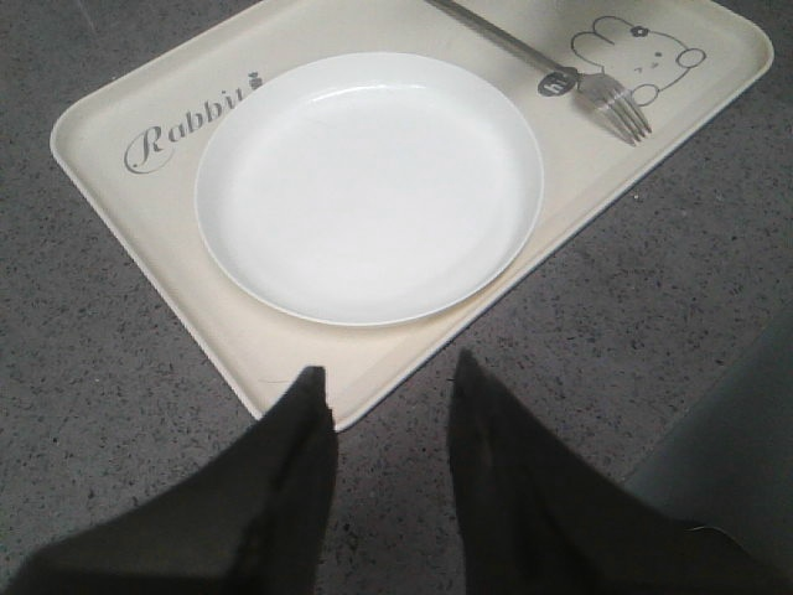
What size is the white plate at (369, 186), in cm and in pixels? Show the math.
Physical span: about 18.2 cm
Edge pixels: (196, 189), (542, 189)
Span in the image = 542 - 196 = 346 px
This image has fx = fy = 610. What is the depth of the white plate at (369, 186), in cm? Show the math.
Distance = focal length * physical span / span in the image = 610 * 18.2 / 346 = 32.1 cm
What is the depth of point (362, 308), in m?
0.301
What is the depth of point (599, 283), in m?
0.306
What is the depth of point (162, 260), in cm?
32.3
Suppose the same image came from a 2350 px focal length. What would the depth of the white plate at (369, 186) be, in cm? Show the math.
Distance = focal length * physical span / span in the image = 2350 * 18.2 / 346 = 123.6 cm
